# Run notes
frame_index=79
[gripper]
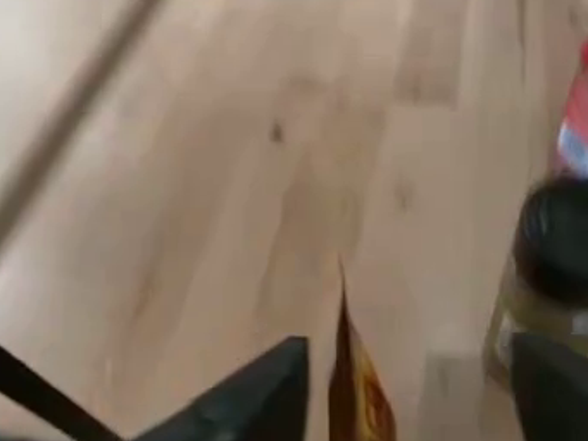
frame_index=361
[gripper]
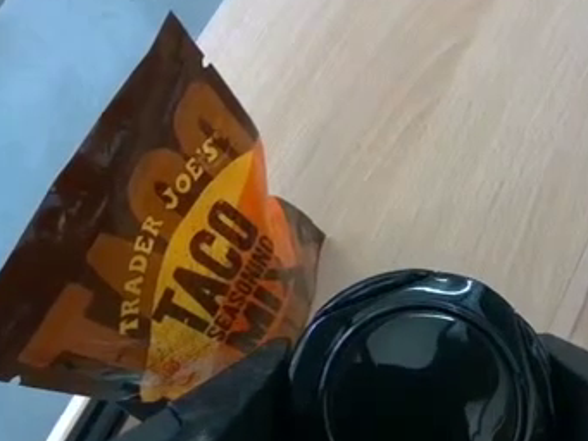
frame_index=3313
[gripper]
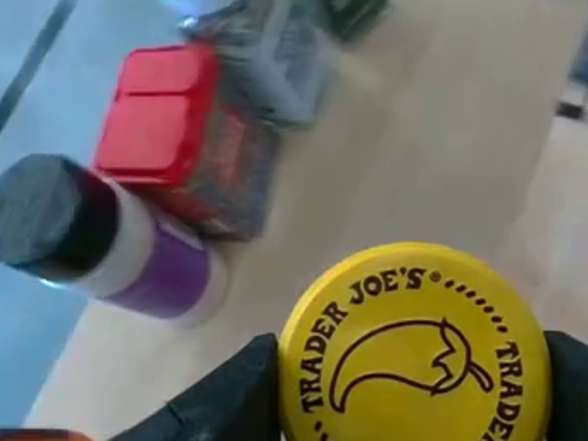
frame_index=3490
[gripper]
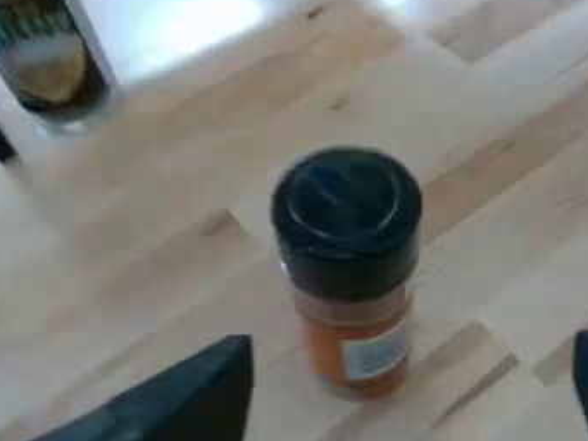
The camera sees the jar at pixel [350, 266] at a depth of 16.3 cm.
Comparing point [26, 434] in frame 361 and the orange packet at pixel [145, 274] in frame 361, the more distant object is point [26, 434] in frame 361.
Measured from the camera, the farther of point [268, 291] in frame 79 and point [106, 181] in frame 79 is point [106, 181] in frame 79.
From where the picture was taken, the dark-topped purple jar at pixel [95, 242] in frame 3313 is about 20.8 cm away.
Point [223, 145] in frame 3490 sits 35.0 cm from the camera.
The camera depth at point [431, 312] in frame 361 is 8.8 cm.
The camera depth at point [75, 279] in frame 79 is 33.1 cm.
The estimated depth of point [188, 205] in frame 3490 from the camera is 32.4 cm.
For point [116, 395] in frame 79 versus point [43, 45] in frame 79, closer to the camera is point [116, 395] in frame 79.
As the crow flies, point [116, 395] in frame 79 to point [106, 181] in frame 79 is 15.1 cm.
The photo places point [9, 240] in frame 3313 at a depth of 20.5 cm.
